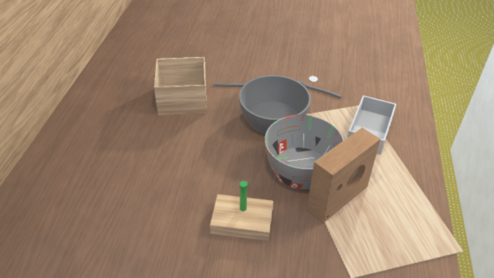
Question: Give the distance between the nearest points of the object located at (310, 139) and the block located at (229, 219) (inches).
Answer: 2.1

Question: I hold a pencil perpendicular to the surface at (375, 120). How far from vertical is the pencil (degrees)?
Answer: 0

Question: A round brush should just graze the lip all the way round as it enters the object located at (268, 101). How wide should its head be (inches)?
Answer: 5.8

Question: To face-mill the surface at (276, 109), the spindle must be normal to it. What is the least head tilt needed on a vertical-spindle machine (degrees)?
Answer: 0

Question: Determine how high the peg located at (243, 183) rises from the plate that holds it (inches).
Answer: 2.6

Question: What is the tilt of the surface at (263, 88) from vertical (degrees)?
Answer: 17

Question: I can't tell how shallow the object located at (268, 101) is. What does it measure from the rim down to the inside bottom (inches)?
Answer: 2.3

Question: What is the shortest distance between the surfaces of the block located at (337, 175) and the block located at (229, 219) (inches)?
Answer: 2.5

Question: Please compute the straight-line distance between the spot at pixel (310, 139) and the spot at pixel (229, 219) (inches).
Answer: 10.4

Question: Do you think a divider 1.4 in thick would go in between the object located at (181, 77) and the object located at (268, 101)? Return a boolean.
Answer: True

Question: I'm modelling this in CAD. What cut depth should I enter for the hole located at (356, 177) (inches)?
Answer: 0.5

